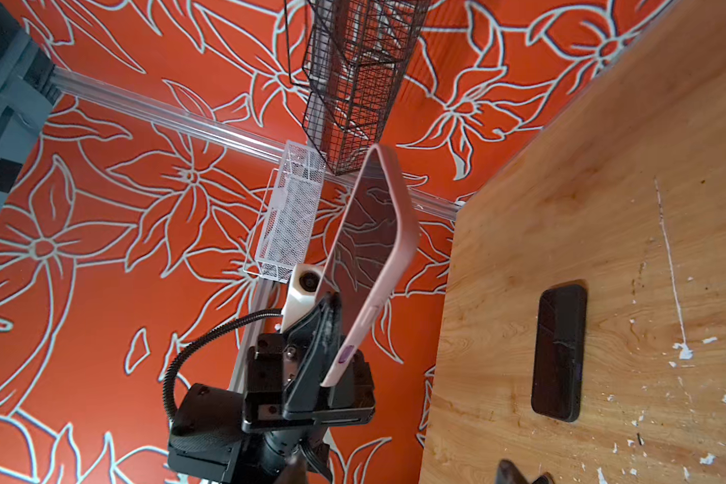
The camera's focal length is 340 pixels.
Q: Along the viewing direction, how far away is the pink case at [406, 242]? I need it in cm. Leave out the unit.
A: 15.2
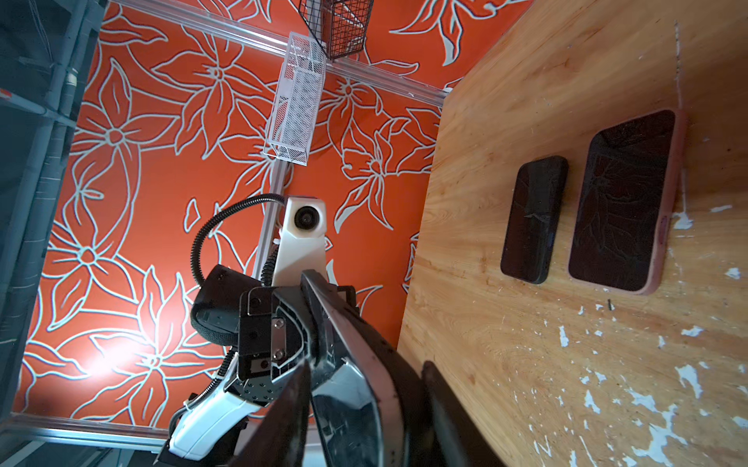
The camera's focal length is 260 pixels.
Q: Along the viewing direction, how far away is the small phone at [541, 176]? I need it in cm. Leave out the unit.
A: 33.7
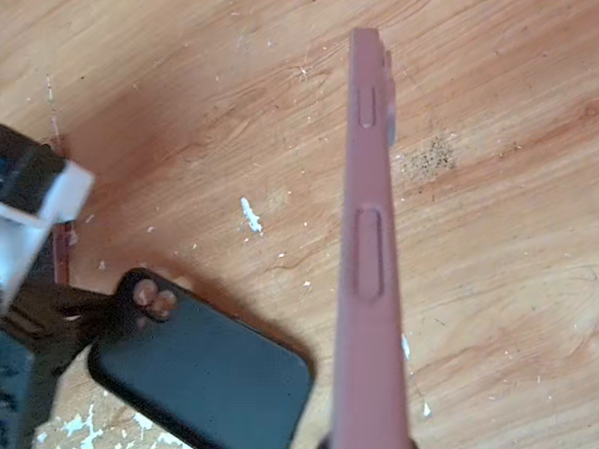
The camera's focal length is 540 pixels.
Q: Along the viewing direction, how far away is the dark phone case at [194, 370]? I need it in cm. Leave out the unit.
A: 34.5
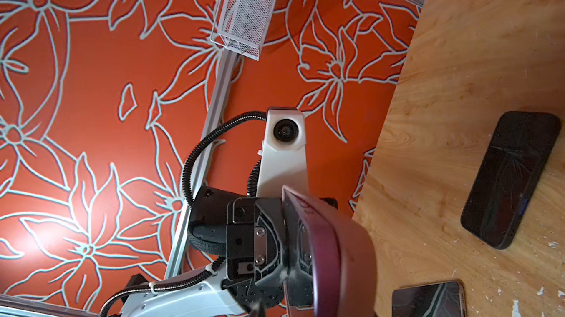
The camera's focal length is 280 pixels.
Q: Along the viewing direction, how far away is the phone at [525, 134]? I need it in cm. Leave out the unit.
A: 31.8
